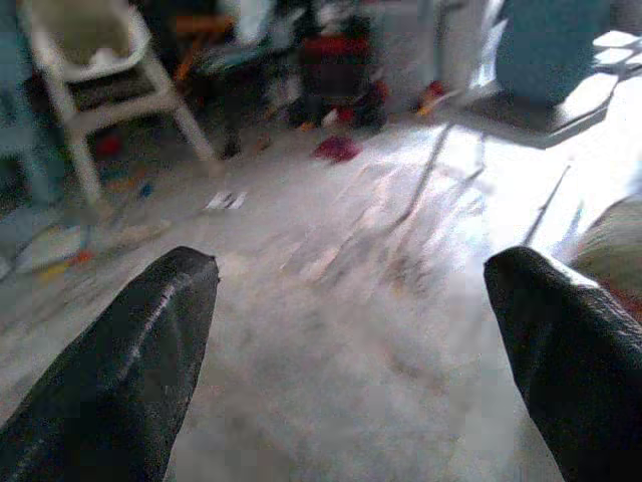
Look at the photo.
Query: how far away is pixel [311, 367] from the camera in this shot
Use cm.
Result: 98.3 centimetres
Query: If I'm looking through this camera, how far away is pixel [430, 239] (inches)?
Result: 52.3 inches
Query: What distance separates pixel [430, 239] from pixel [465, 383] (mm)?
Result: 509 millimetres
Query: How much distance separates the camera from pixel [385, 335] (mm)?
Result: 1043 millimetres
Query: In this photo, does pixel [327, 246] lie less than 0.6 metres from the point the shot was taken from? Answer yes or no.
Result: no
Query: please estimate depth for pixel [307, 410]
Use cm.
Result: 90.8 centimetres
